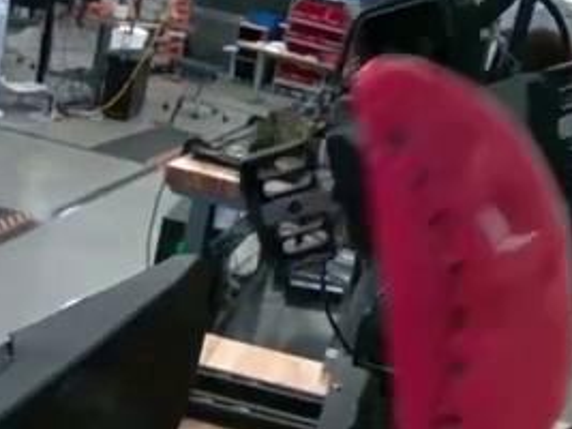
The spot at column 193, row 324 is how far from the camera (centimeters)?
10.2
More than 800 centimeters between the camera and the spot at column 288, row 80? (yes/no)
no
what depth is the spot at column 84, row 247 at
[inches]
133.9
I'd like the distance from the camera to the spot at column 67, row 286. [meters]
2.983
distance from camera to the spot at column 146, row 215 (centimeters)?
397.7
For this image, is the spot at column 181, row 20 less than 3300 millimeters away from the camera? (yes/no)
no
